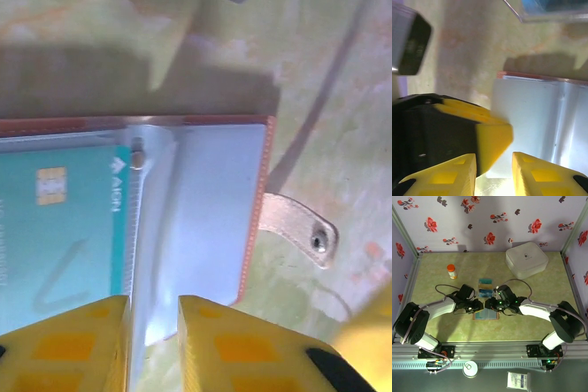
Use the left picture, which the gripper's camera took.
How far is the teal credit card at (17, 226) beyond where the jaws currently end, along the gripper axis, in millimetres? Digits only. 8
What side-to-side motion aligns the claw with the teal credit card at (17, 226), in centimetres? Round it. left by 4
